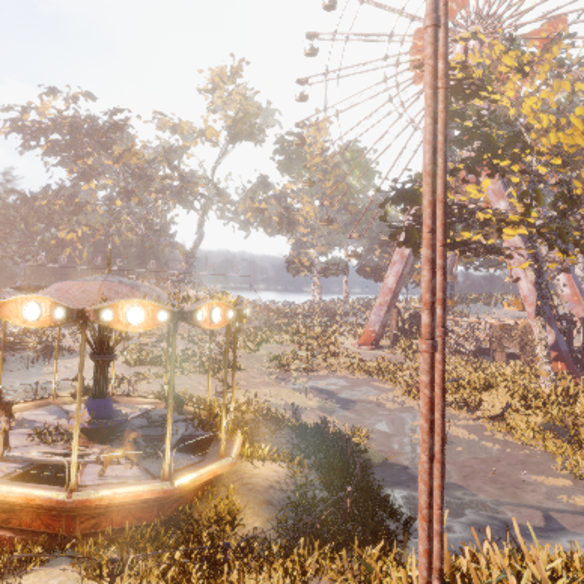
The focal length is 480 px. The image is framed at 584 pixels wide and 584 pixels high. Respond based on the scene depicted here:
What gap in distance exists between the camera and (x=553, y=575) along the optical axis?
10.2 meters

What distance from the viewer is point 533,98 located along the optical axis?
2498 centimetres

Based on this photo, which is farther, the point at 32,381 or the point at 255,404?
the point at 32,381

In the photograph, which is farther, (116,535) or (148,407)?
(148,407)

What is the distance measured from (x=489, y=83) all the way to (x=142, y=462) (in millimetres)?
24554

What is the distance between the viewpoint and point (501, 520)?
14.9 m

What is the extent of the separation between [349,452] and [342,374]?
18.5 m

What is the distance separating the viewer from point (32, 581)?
8.42 m

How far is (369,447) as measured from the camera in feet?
62.3

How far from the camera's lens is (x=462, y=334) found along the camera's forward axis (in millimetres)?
41193

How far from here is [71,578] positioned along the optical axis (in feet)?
27.8

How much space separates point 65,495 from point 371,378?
2623 cm

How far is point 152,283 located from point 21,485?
5096cm

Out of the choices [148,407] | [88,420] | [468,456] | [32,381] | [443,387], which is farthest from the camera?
[32,381]

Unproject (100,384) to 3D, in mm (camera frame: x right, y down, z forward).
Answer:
(-5294, 2512, 12942)

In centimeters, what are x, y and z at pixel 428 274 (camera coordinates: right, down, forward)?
(158, -24, 607)

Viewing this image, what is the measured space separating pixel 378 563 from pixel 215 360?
22932mm

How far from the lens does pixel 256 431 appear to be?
17302 millimetres

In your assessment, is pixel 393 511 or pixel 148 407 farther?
pixel 148 407

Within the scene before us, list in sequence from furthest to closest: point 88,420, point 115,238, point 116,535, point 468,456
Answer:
point 115,238, point 468,456, point 88,420, point 116,535

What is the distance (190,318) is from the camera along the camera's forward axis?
33.9ft

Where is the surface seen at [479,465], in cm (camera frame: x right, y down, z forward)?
(638, 596, 1906)

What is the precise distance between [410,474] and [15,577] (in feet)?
40.6
